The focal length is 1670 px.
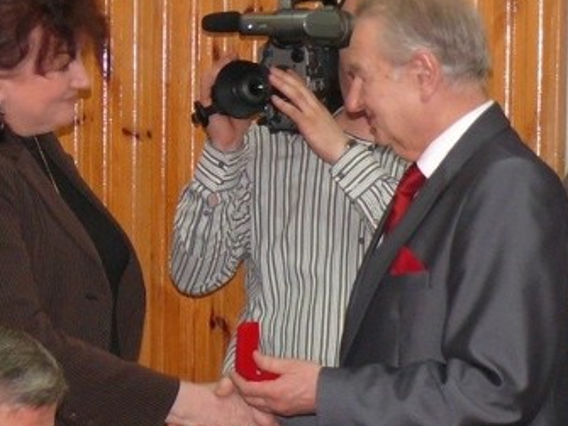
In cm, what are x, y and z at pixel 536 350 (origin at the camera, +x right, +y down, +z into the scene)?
(35, 19, 231)

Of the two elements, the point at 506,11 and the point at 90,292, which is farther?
the point at 506,11

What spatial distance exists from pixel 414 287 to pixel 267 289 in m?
0.86

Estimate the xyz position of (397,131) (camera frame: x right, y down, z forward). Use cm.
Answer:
(17, -12, 252)

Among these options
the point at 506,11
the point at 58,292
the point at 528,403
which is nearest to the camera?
the point at 528,403

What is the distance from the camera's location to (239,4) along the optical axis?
3.96 meters

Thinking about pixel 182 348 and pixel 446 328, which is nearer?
pixel 446 328

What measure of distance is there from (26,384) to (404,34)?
759 mm

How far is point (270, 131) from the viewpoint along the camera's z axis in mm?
3272

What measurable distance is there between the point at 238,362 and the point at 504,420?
581mm

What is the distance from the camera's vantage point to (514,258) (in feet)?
7.63

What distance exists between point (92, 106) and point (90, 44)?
125 centimetres

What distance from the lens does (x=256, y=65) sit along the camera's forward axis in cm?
321

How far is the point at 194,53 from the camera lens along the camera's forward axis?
4.03 m

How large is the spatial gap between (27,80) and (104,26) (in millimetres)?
191

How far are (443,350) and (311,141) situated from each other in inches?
32.0

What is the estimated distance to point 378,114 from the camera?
252 cm

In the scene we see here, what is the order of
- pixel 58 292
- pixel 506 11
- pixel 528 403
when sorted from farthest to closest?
1. pixel 506 11
2. pixel 58 292
3. pixel 528 403

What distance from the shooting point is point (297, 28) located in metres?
3.08

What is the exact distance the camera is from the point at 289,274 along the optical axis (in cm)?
320

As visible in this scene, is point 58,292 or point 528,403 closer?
point 528,403

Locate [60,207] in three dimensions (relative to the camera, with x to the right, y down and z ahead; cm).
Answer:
(-38, -1, 285)

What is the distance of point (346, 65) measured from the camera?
259 centimetres
